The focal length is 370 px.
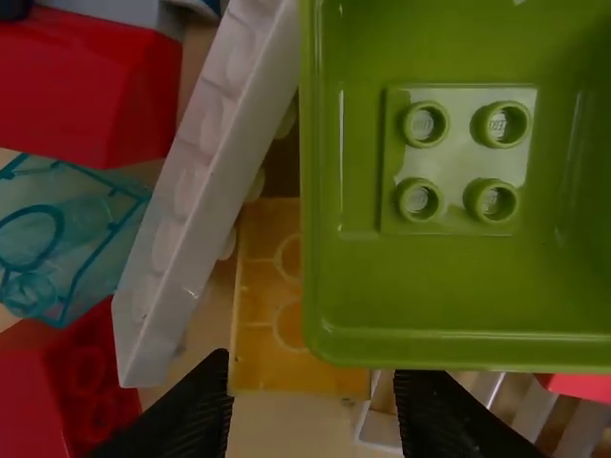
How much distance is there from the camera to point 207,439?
7.5 cm

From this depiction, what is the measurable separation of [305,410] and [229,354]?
5.6 centimetres

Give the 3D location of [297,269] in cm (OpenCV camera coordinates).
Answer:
(-0.4, 0.9, 8.8)

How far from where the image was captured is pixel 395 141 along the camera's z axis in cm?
7.6

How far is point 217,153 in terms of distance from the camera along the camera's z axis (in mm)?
75

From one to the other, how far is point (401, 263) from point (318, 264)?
21 mm

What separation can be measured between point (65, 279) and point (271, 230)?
50mm

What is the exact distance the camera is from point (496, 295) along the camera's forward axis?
0.237 ft

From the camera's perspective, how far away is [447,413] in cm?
6.2

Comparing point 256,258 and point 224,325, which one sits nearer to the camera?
point 256,258

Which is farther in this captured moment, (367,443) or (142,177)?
(367,443)

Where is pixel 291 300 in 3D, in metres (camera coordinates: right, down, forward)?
(-0.005, 0.016, 0.087)

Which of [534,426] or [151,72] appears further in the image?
[534,426]

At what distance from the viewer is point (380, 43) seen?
6.9 centimetres

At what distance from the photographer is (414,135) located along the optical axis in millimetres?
76

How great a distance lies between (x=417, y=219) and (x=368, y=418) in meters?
0.080

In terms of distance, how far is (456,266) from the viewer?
7.7 centimetres
